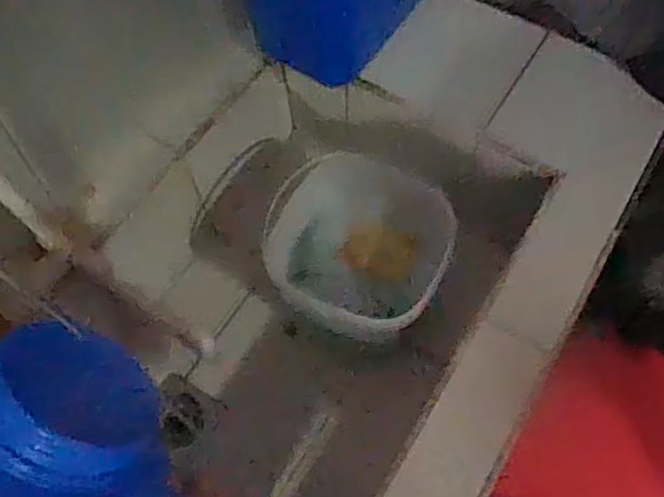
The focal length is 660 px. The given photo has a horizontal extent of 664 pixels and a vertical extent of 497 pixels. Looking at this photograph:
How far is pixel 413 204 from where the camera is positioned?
2.797 ft

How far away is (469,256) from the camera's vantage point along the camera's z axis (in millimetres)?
819

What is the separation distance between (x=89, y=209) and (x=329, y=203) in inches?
11.96

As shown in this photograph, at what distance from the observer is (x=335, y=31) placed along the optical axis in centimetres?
88.9

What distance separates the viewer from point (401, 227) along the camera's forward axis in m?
0.86

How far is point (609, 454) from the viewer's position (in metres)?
0.95

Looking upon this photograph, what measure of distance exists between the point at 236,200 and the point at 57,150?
0.29m

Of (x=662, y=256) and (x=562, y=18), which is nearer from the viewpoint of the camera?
(x=562, y=18)

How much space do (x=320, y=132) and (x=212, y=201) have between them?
0.640 feet

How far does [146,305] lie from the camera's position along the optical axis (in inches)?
35.35

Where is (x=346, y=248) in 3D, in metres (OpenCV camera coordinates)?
(0.020, -0.001, 0.883)

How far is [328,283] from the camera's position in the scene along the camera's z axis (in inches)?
34.67

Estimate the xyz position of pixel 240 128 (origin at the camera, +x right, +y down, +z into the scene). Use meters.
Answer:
(-0.132, -0.173, 0.948)

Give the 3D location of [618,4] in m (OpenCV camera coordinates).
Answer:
(0.368, -0.313, 0.845)

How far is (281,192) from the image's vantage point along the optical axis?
0.84 metres

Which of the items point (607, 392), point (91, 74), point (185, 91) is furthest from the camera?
point (607, 392)

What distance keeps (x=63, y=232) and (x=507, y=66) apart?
2.050 ft

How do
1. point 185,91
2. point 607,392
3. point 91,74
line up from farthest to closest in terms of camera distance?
point 607,392, point 185,91, point 91,74

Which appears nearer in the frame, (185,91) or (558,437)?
(185,91)

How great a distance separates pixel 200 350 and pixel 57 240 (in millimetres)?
246

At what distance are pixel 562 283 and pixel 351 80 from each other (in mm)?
393

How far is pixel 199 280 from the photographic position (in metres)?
0.95

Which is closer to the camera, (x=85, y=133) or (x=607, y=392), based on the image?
(x=85, y=133)
